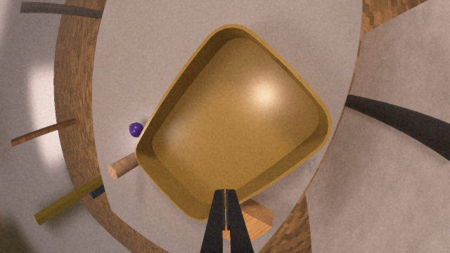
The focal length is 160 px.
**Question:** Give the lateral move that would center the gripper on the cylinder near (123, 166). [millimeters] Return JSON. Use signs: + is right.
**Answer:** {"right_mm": -188}

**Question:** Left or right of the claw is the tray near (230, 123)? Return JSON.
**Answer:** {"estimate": "right"}

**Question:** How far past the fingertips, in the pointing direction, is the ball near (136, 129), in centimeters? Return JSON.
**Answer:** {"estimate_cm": 16.3}

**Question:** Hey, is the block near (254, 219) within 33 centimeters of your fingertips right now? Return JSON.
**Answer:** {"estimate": true}

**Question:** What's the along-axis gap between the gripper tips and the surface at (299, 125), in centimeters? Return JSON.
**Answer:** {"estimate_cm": 10.0}

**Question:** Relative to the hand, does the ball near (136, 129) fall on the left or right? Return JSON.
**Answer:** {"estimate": "left"}

